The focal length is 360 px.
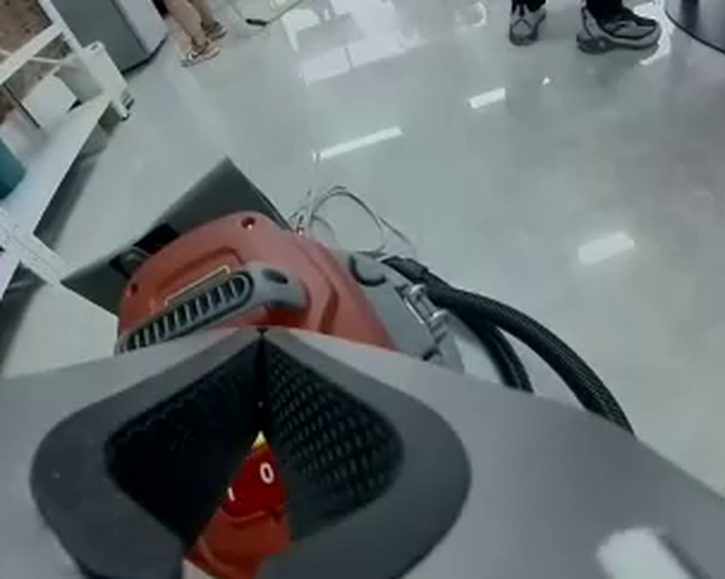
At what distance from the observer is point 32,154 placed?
3.580 feet

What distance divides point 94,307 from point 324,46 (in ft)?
4.14

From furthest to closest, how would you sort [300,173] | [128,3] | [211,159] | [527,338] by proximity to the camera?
1. [128,3]
2. [211,159]
3. [300,173]
4. [527,338]

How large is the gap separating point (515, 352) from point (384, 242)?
31.2 centimetres

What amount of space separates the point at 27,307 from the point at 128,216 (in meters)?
0.47

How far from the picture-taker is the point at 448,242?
70.1 cm

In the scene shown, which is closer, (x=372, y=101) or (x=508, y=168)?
(x=508, y=168)

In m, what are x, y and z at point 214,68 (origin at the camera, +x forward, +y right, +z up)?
(1.410, -0.698, 1.051)

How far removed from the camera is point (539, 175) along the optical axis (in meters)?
0.71

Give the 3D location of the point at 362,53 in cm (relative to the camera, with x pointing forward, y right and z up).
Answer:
(111.5, 3.5, 82.6)

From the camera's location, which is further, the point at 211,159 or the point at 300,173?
the point at 211,159

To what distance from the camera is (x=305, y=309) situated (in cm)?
23.4

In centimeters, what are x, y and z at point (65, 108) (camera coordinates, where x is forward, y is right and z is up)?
(151.9, -179.8, 100.1)

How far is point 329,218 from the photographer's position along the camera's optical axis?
79.1cm

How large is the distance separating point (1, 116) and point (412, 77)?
1.99 metres

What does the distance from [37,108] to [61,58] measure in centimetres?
39.3

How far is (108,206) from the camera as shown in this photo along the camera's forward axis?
1031mm

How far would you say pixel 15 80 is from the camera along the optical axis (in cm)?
115.2

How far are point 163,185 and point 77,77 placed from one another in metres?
0.93

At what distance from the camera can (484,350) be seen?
598 mm

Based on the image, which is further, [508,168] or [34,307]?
[34,307]

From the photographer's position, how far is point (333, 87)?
1050 millimetres

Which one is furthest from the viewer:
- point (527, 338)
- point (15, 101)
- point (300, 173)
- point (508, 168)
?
point (15, 101)
